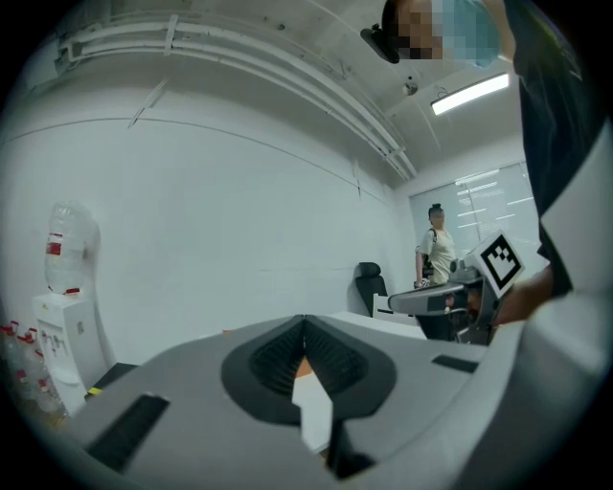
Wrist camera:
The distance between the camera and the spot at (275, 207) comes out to 107.6 centimeters.
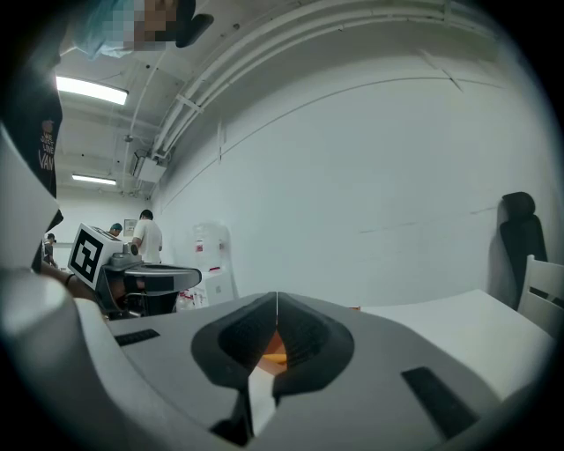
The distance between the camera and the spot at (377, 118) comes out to 61.6 centimeters.
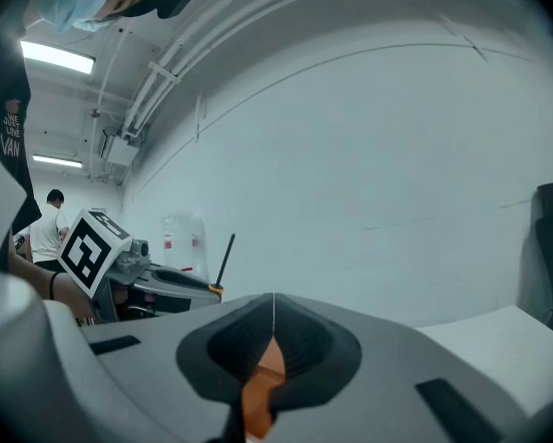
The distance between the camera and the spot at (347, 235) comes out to 63.7 centimeters.
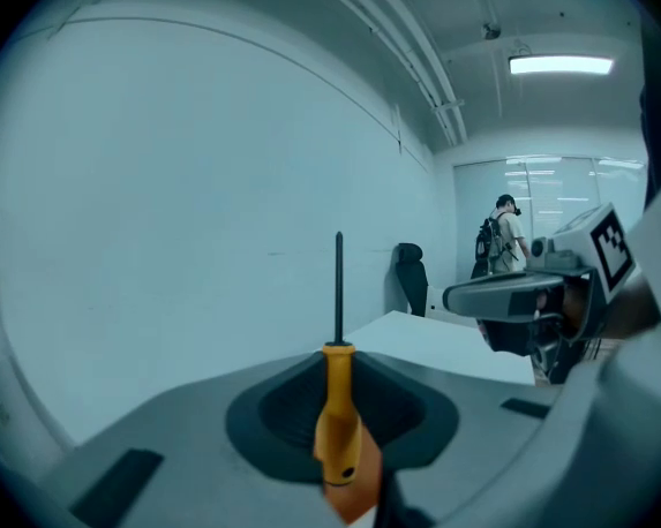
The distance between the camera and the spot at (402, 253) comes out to 132.4 centimeters.
